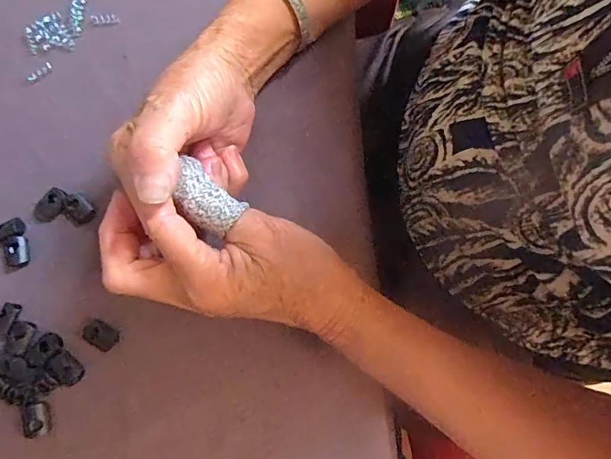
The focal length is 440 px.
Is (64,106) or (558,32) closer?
(558,32)

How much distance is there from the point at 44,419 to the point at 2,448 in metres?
0.03

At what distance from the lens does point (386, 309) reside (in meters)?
0.25

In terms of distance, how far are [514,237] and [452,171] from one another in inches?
2.35

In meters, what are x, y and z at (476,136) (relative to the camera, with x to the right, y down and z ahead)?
(0.114, -0.062, 0.291)

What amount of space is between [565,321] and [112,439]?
30.4 centimetres

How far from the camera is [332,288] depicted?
0.23 meters

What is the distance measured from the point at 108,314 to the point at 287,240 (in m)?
0.15

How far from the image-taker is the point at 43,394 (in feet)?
0.95

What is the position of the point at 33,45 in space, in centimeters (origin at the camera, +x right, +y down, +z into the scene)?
(-20.2, -13.7, 34.0)

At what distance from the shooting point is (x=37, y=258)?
0.31 m

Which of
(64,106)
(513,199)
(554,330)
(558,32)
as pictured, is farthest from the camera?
(64,106)

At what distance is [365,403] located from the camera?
27.6cm

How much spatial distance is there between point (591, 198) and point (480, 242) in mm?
89

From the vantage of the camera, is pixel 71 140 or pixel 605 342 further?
pixel 71 140

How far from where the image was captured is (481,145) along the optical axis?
289 mm

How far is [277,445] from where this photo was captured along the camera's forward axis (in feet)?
0.91

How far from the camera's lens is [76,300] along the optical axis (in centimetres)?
30.2

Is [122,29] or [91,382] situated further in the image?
[122,29]

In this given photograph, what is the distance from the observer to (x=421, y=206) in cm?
33.4

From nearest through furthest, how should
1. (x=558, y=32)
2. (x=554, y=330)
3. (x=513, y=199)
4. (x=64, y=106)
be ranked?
1. (x=558, y=32)
2. (x=513, y=199)
3. (x=554, y=330)
4. (x=64, y=106)

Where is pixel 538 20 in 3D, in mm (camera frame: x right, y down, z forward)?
(129, -116, 242)

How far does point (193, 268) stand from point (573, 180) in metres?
0.20
